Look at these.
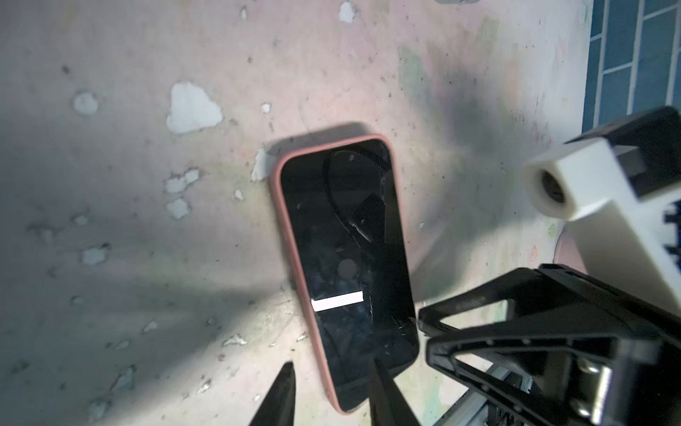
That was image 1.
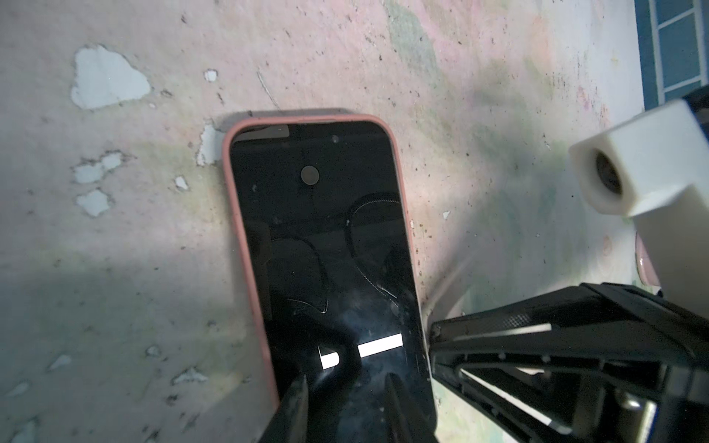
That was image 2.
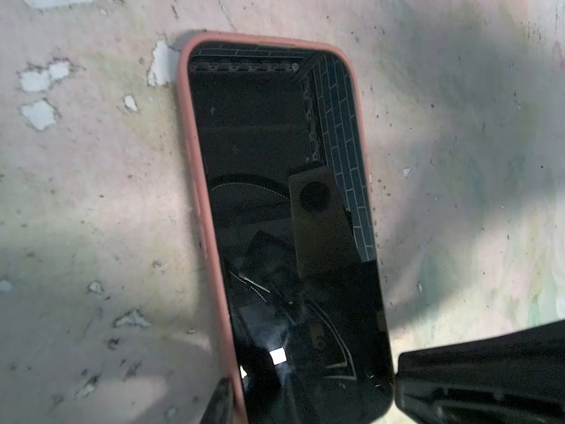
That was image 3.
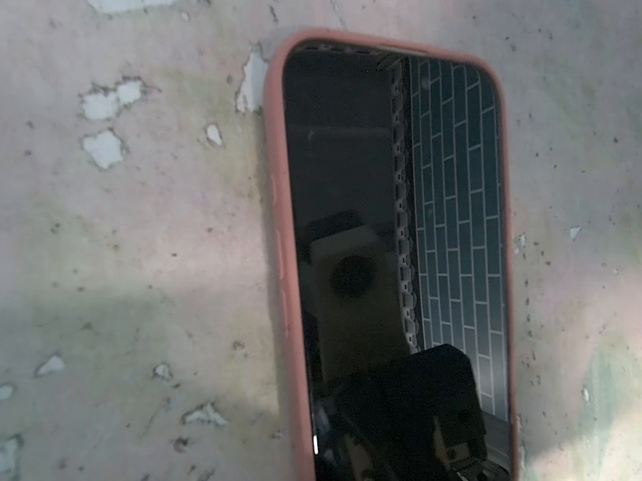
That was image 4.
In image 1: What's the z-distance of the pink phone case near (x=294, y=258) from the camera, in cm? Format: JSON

{"answer_cm": 12.2}

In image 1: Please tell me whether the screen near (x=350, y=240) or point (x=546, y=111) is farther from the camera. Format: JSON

{"answer": "point (x=546, y=111)"}

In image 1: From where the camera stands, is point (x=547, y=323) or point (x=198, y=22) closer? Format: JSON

{"answer": "point (x=198, y=22)"}

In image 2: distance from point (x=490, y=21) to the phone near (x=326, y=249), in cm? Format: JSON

{"answer_cm": 20.8}

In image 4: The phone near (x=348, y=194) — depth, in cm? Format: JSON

{"answer_cm": 10.8}

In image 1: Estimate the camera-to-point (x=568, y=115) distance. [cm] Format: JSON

{"answer_cm": 37.5}

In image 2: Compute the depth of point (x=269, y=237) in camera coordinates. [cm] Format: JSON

{"answer_cm": 9.8}

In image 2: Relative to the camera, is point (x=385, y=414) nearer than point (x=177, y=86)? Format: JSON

{"answer": false}

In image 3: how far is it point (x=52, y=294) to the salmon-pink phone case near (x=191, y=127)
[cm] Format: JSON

{"answer_cm": 6.3}

